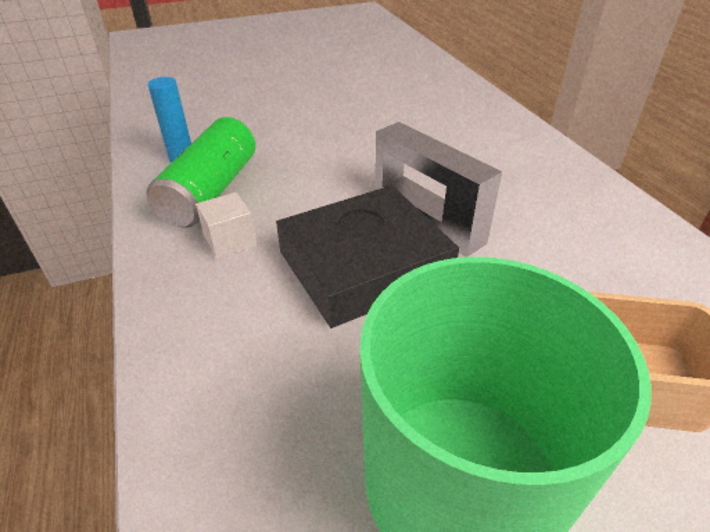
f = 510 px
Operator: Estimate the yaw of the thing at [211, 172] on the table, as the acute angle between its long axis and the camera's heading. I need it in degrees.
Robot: 16
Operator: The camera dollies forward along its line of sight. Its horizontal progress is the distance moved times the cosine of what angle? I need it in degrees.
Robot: 42
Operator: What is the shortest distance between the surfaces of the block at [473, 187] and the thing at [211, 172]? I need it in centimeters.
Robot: 14.1
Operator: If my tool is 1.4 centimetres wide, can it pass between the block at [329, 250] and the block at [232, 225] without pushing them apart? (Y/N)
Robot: Y
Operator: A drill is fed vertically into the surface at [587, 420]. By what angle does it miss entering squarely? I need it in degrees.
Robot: 89
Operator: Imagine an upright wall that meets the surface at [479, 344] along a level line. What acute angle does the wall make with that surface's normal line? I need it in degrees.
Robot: 89
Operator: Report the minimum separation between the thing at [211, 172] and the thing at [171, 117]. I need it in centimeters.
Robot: 2.2
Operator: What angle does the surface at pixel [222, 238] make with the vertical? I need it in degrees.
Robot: 0
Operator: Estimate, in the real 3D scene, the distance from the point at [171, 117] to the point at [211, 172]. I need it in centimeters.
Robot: 10.2
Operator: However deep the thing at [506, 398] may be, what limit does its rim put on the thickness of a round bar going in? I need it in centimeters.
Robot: 11.0
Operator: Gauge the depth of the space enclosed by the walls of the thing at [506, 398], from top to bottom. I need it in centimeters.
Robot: 11.8
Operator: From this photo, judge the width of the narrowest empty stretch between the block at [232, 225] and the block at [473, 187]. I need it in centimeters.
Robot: 13.0
